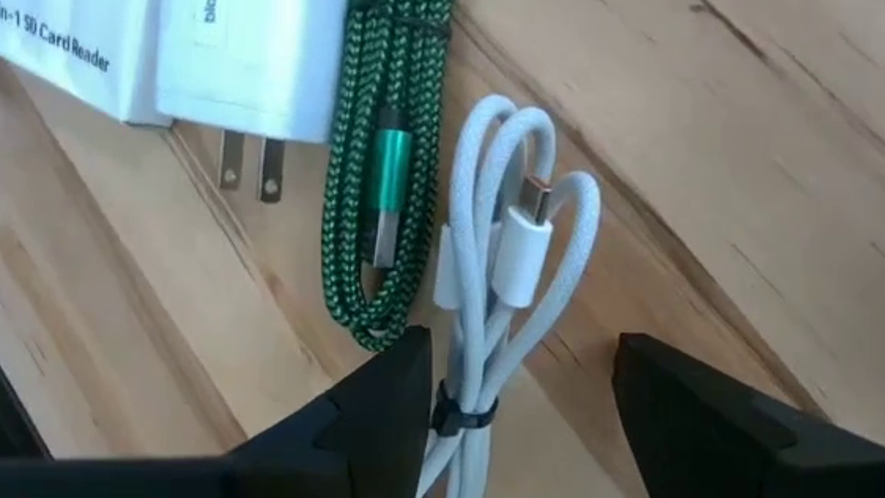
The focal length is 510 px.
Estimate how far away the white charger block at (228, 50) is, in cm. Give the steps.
Real span: about 3.7 cm
Opposite edges: (159, 45), (339, 59)
Span in pixels = sqrt((339 - 159)^2 + (59 - 45)^2) = 181 px
Depth = focal length * real span / span in pixels = 510 * 3.7 / 181 = 10.4 cm
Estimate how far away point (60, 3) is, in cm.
13.2
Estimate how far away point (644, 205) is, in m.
0.102
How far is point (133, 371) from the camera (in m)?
0.165
